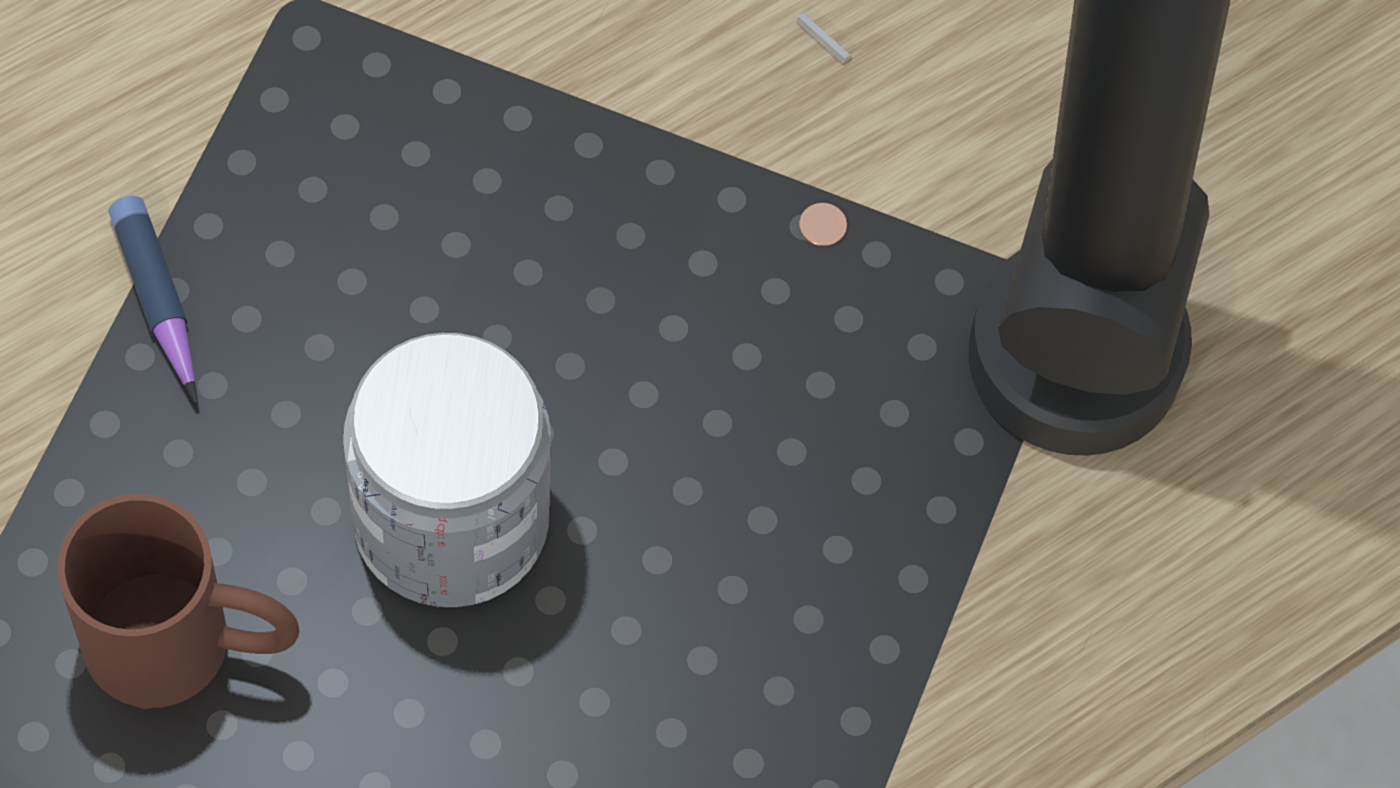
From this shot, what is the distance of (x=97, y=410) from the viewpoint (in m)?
1.620

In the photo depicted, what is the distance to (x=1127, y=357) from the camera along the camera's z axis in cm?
154.3

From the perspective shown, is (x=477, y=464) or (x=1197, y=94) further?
(x=477, y=464)

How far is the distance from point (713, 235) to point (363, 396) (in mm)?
239

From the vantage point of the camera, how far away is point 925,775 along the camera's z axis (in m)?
1.567

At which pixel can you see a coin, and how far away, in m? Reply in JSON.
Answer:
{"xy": [823, 224], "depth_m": 1.675}

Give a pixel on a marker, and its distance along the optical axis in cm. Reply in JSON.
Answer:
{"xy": [153, 284], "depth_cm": 162.9}

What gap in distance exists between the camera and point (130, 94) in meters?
1.689

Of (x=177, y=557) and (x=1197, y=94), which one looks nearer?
(x=1197, y=94)

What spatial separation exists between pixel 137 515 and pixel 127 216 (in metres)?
0.185

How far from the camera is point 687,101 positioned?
5.584ft

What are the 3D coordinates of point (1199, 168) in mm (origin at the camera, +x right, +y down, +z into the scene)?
(242, -109, 1700)

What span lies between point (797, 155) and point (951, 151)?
75 millimetres

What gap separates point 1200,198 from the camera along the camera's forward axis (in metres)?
1.561

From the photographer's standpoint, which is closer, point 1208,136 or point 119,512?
point 119,512

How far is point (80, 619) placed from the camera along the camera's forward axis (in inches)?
58.40

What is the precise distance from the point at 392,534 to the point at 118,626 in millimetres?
145

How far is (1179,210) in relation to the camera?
1.478 metres

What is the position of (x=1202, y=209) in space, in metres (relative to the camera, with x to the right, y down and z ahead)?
(0.223, -0.082, 1.562)
